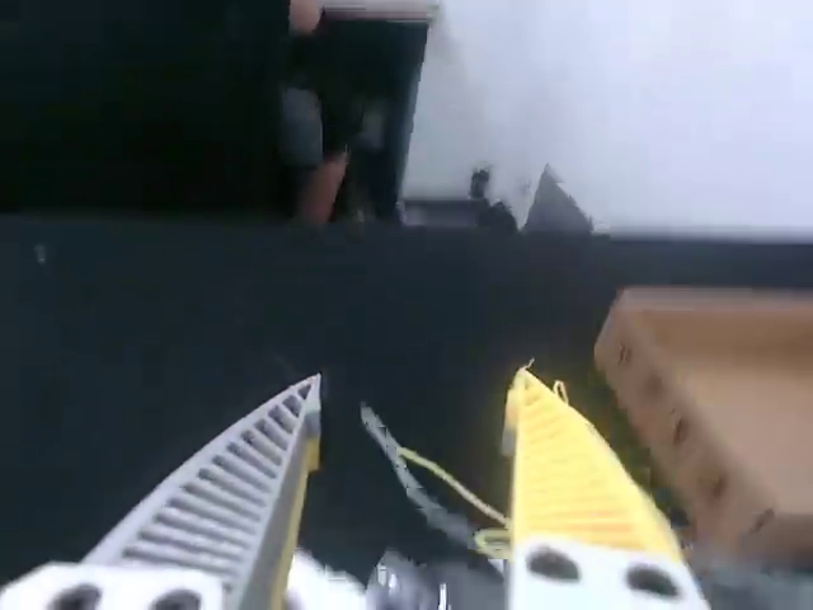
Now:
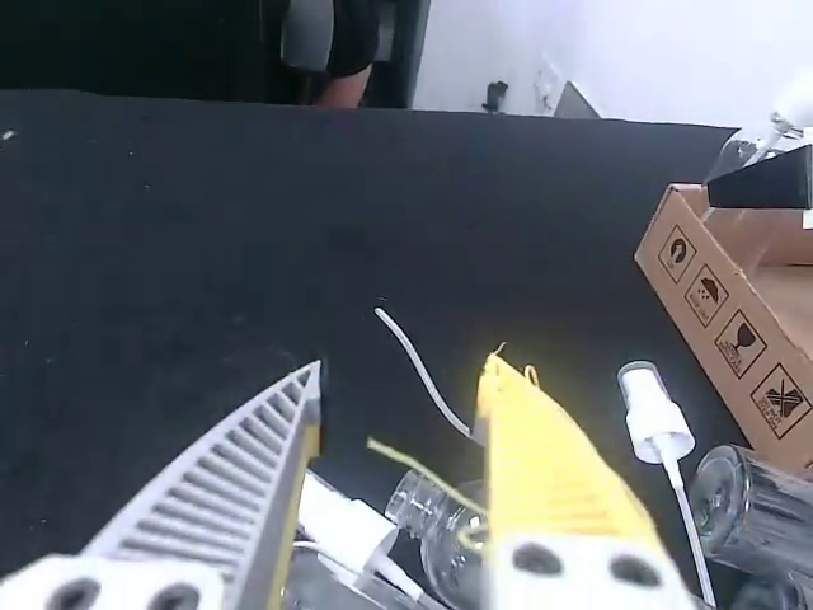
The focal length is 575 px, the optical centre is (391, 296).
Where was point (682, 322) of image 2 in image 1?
[633, 417]
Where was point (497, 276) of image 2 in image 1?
[474, 377]
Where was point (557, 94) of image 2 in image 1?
[536, 182]
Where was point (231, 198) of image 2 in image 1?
[245, 311]
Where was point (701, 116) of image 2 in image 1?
[667, 206]
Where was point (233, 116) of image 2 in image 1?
[244, 234]
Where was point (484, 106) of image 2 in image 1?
[469, 193]
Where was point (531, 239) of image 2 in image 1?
[504, 342]
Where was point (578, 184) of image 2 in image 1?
[545, 290]
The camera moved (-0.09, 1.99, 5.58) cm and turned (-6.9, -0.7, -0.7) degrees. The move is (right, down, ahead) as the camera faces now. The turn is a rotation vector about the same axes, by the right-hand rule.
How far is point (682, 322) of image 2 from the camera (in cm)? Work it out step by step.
Match in image 1: (633, 417)
Lens distortion: small
Corrected for the turn = (633, 417) rotated by (6.9, 0.7, 0.7) degrees = (636, 350)
Shift in x = 636 - 682 = -46 px
Pixels from centre = 636 - 391 = 245 px
Depth = (focal length * move right - pixels from centre * move ahead) / shift = (575 * (-0.09) - 245 * 5.58) / (-46) = (-51.75 - 1367.1) / (-46) = -1418.85 / (-46) = 30.8 cm
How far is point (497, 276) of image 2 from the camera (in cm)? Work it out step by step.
Match in image 1: (474, 377)
Lens distortion: small
Corrected for the turn = (474, 377) rotated by (6.9, 0.7, 0.7) degrees = (480, 308)
Shift in y = 308 - 276 = 32 px
Pixels from centre = 308 - 296 = 12 px
Depth = (focal length * move down - pixels from centre * move ahead) / shift = (575 * 1.99 - 12 * 5.58) / 32 = (1144.25 - 66.96) / 32 = 1077.29 / 32 = 33.7 cm
